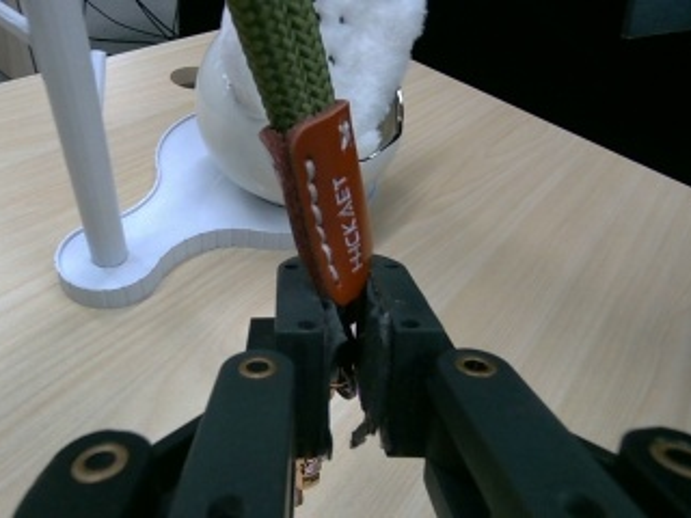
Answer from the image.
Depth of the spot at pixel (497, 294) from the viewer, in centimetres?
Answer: 31.7cm
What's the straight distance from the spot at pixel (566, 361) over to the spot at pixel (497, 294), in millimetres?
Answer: 56mm
